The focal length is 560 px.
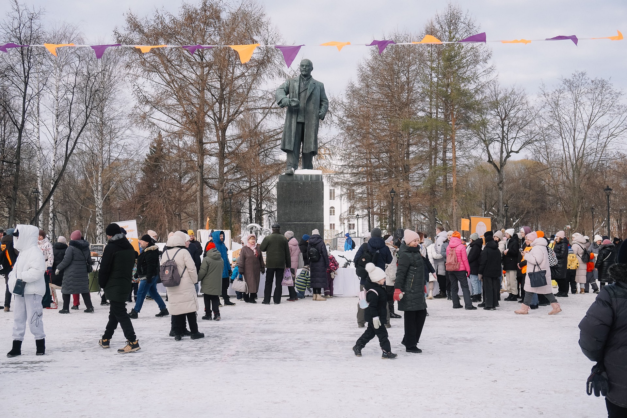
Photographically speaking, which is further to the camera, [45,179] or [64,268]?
[45,179]

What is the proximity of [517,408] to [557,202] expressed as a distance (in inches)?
2448

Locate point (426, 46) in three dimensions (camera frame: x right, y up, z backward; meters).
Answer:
(6.93, 9.98, -34.53)

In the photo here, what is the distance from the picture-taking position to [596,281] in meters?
21.6

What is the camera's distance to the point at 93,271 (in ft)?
48.0

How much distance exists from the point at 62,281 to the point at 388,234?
11.0 metres

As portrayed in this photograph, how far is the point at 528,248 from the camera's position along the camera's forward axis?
1268 cm

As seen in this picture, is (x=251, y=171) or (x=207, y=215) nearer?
(x=251, y=171)

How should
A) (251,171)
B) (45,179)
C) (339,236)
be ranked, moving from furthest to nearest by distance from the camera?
(339,236) → (45,179) → (251,171)

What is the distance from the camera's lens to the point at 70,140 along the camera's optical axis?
34.7 metres

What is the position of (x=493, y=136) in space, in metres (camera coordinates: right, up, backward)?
(14.55, 5.89, -45.66)

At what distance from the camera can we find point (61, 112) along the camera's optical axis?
31.7 m

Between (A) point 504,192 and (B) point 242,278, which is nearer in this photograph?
(B) point 242,278

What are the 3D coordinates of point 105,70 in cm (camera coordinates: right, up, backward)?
(-1227, 818, -3331)

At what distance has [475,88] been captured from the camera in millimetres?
32188

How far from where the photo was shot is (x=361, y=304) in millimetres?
7238

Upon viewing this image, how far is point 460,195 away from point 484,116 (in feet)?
15.5

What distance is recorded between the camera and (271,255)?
13523 mm

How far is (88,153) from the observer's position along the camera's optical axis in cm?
3781

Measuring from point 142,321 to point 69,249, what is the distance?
2.55m

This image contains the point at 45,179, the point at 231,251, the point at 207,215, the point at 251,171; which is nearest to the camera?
the point at 231,251

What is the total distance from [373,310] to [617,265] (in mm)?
3959

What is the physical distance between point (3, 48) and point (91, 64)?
872 inches
